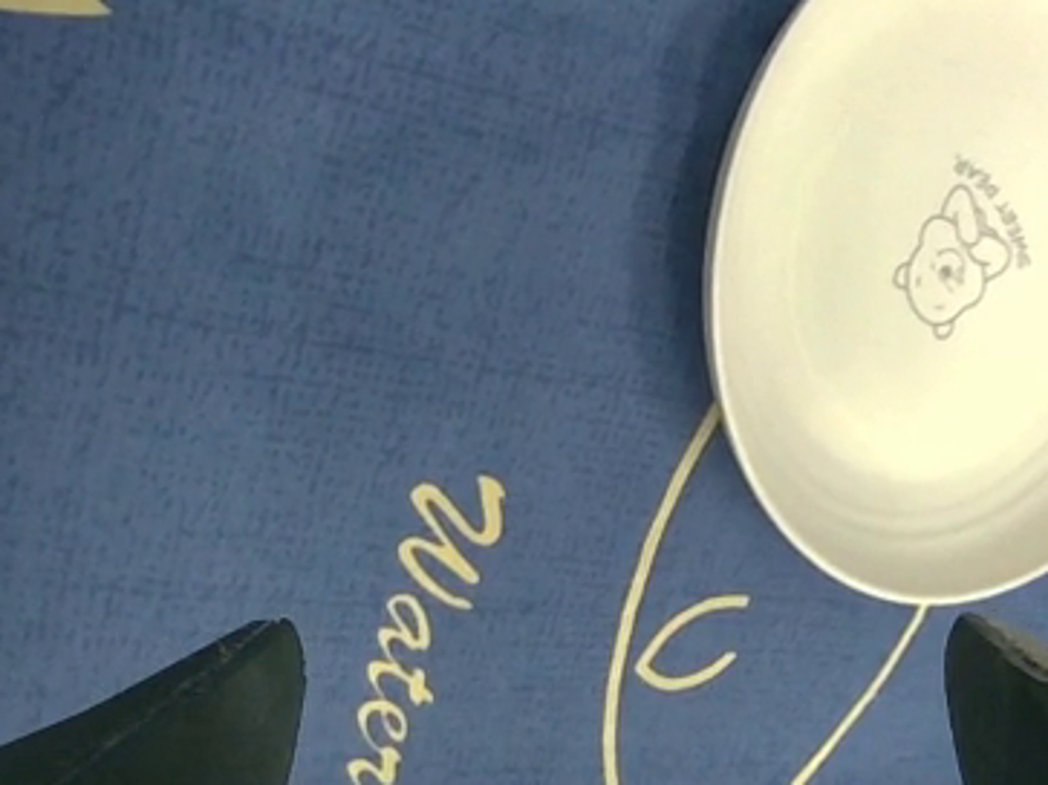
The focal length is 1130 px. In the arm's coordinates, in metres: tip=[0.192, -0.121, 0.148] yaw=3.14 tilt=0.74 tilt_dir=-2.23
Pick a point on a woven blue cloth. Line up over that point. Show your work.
Woven blue cloth: at (223, 171)
Spot straight below the gripper: (345, 431)
Offset right in the image ≈ -0.022 m
Offset up in the image ≈ 0.059 m
Image right, in the arm's axes = (cos(yaw), sin(yaw)) = (cos(3.14), sin(3.14)) = (-1.000, 0.002)
Image up, in the arm's axes = (-sin(yaw), cos(yaw)) = (-0.002, -1.000)
Move = offset right × image right + offset up × image up = -0.022 × (-1.000, 0.002) + 0.059 × (-0.002, -1.000) = (0.022, -0.059) m
Target = tip + move = (0.192, -0.121) + (0.022, -0.059) = (0.214, -0.180) m
Length of the move = √(0.022² + (-0.059)²) = 0.063 m
Lined up to begin with (within 0.02 m)? 0.063 ≥ 0.02, so no
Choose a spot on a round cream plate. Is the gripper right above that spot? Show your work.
Round cream plate: at (980, 249)
Spot straight below the gripper: (345, 431)
Offset right in the image ≈ 0.187 m
Offset up in the image ≈ 0.032 m
Image right, in the arm's axes = (cos(yaw), sin(yaw)) = (cos(3.14), sin(3.14)) = (-1.000, 0.002)
Image up, in the arm's axes = (-sin(yaw), cos(yaw)) = (-0.002, -1.000)
Move = offset right × image right + offset up × image up = 0.187 × (-1.000, 0.002) + 0.032 × (-0.002, -1.000) = (-0.187, -0.032) m
Target = tip + move = (0.192, -0.121) + (-0.187, -0.032) = (0.005, -0.153) m
Length of the move = √((-0.187)² + (-0.032)²) = 0.190 m
Lined up (within 0.02 m)? 0.190 ≥ 0.02, so no
